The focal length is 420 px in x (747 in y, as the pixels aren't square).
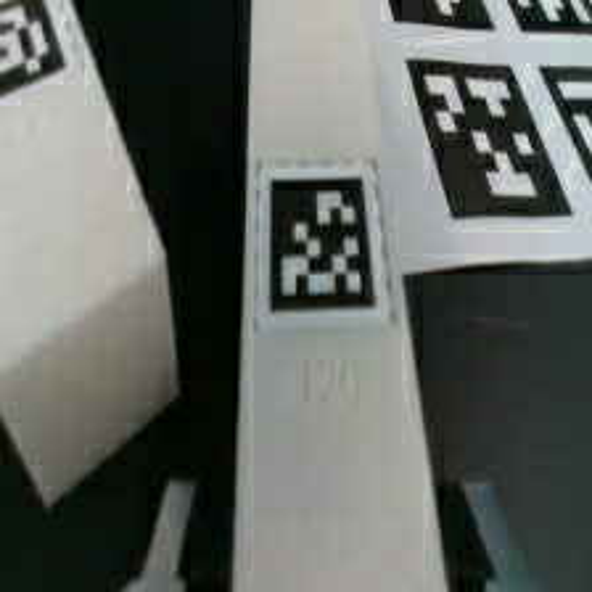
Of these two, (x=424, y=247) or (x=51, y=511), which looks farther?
(x=424, y=247)

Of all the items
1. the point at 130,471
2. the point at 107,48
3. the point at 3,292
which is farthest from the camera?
the point at 107,48

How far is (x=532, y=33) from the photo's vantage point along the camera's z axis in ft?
0.616

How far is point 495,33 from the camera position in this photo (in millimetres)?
184

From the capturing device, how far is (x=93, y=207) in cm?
8.4

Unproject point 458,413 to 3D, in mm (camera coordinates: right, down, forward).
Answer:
(42, 18, 111)

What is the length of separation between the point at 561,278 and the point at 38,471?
14.7cm

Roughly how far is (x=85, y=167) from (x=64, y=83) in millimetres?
17

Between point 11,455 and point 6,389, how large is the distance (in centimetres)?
2.7

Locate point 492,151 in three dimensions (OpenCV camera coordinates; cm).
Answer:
(7.0, -2.9, 15.3)

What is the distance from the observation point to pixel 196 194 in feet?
0.420

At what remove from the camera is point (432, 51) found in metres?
0.172

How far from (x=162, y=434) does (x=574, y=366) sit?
115mm

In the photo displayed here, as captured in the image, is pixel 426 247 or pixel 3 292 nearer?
pixel 3 292

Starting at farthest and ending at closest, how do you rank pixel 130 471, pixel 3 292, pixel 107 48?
pixel 107 48
pixel 130 471
pixel 3 292

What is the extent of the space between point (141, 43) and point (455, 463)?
130mm

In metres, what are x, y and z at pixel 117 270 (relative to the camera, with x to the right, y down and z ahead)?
(-0.035, -0.002, 0.080)

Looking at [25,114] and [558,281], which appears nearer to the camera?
[25,114]

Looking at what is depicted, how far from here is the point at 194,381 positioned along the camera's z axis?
0.105 meters

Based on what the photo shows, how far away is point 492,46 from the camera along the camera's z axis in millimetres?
179

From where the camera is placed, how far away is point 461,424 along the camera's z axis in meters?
0.110

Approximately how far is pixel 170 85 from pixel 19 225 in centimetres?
7.3

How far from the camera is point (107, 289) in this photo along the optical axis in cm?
7.8
